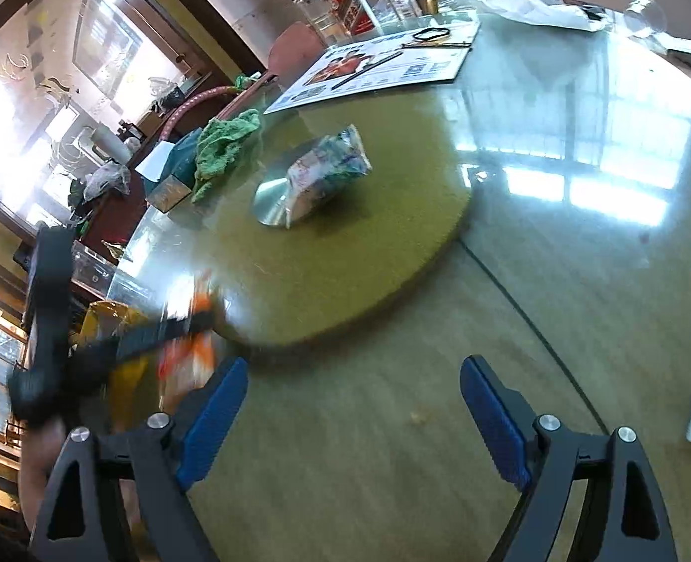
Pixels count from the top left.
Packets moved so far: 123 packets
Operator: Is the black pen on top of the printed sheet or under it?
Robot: On
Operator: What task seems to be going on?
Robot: Someone seems to be using grippers to handle small packets at a table.
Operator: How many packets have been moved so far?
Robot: 123 packets
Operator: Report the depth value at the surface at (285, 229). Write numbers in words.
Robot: Twenty-six centimetres
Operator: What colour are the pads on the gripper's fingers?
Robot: Blue
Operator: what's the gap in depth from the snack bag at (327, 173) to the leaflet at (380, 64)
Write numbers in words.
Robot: Twelve centimetres
